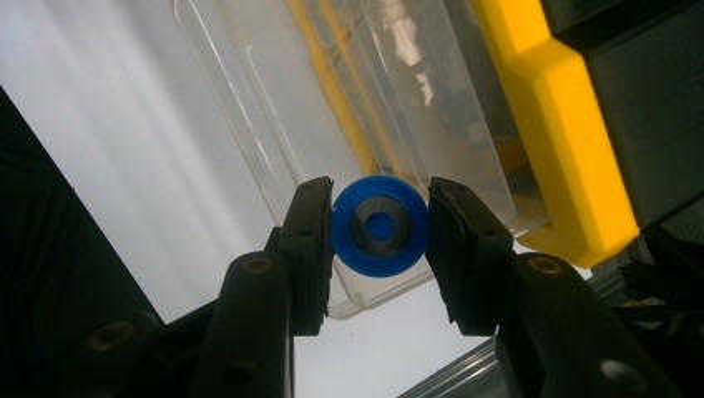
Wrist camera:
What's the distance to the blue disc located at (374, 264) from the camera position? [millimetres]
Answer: 89 millimeters
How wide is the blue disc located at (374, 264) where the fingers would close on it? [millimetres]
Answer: 24 millimeters
